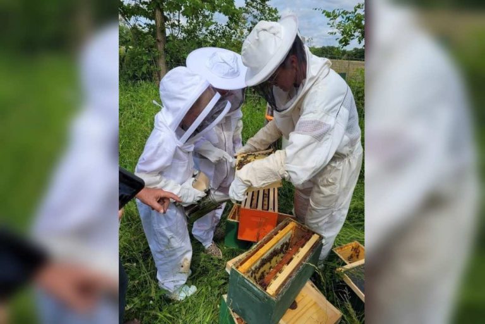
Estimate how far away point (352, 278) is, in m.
2.379
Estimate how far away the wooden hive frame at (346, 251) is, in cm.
308.4
